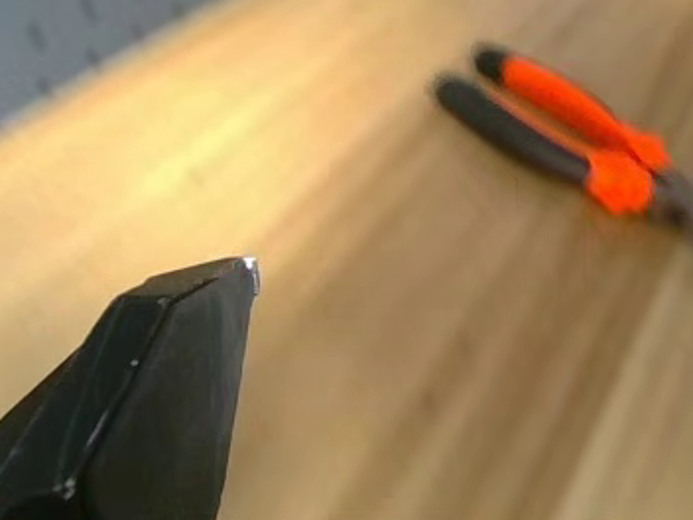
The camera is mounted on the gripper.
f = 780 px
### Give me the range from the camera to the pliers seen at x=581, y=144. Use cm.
34.4 cm

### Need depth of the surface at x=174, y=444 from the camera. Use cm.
7.9 cm

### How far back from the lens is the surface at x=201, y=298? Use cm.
8.9 cm

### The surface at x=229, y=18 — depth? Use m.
0.360 m

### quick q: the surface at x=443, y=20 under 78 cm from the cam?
Yep

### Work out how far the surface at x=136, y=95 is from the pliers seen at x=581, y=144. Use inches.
7.6 in

